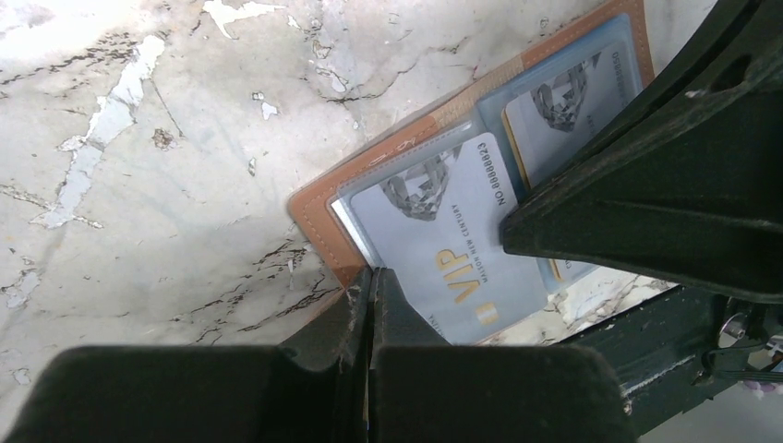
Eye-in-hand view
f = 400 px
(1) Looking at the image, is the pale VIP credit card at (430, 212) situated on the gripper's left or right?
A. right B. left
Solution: A. right
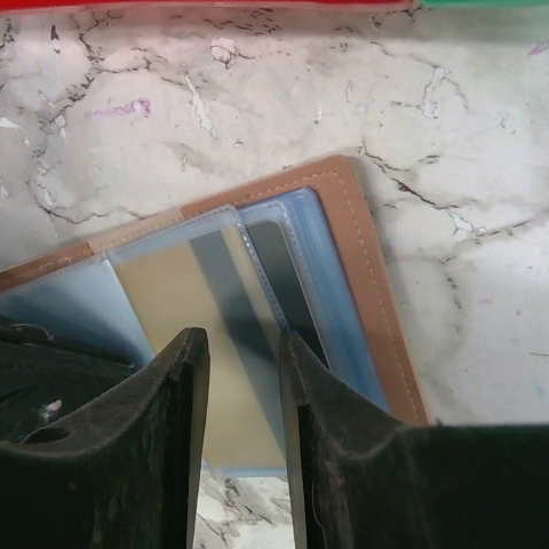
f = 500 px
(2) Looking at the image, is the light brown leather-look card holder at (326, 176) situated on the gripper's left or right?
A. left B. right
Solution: B. right
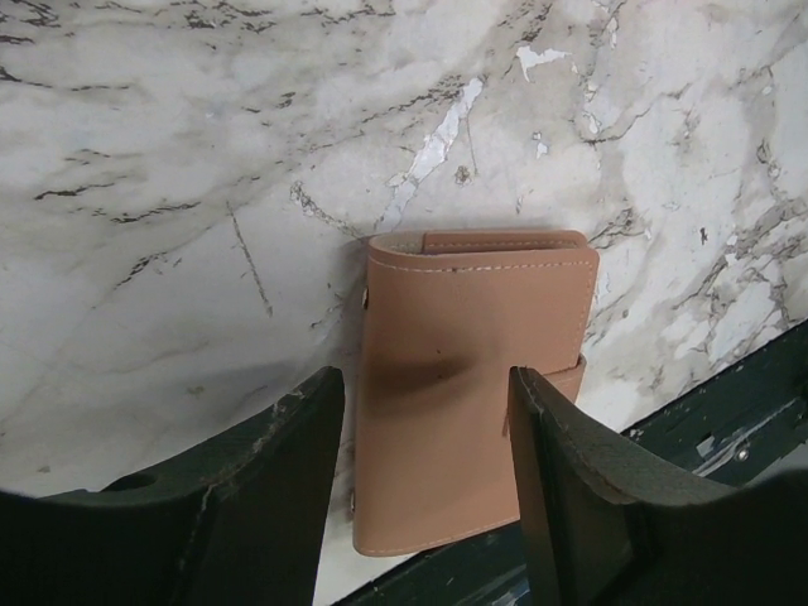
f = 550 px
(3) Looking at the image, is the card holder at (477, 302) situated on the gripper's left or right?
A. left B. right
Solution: B. right
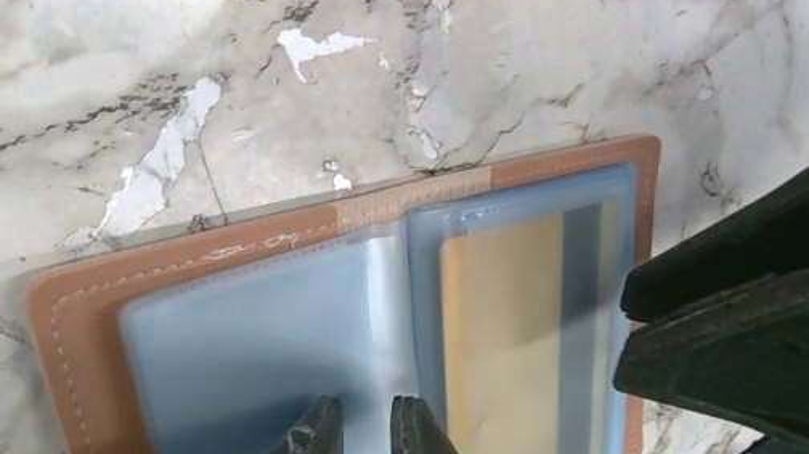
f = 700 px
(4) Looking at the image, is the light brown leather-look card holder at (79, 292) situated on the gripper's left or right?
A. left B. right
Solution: A. left
